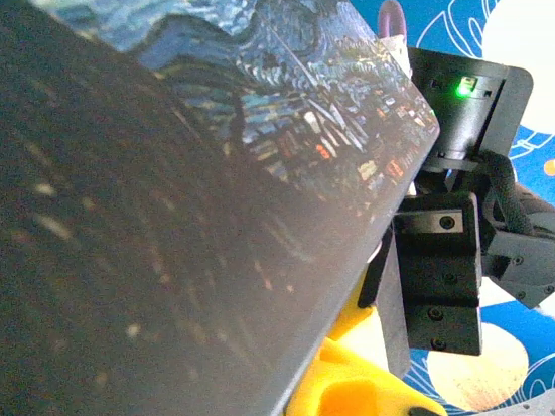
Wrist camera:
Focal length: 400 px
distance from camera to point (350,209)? Depth: 3.1in.
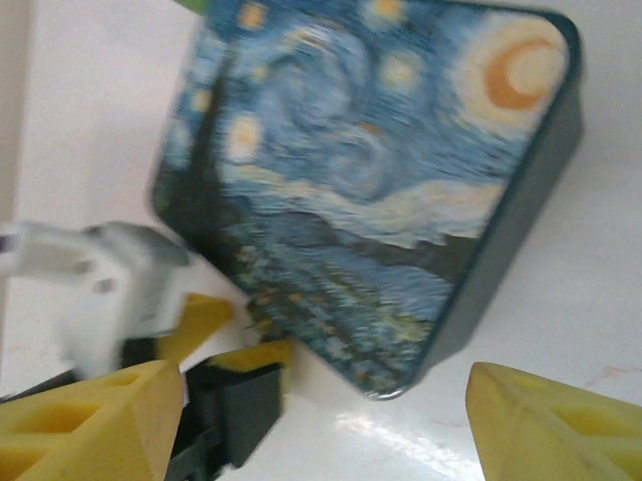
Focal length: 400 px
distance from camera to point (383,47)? Depth: 5.3in.
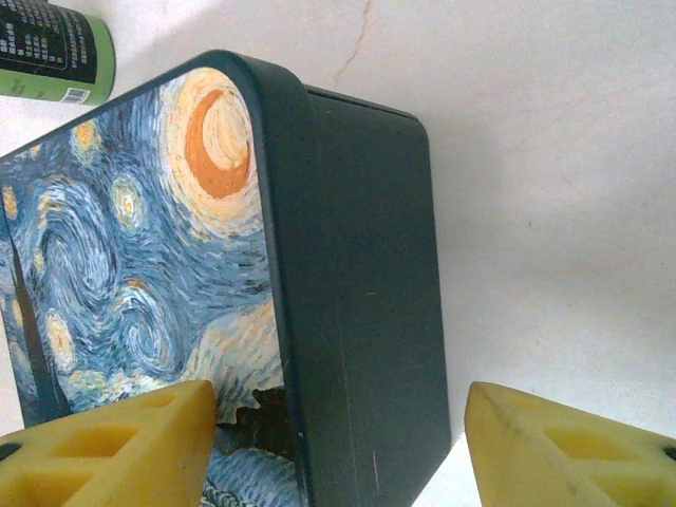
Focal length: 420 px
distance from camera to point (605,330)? Depth: 4.3in.
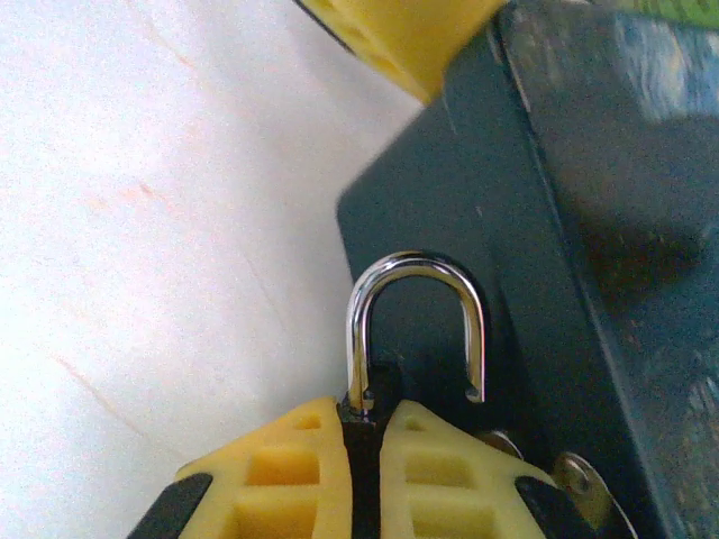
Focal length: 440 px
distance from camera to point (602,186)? Depth: 2.8in.
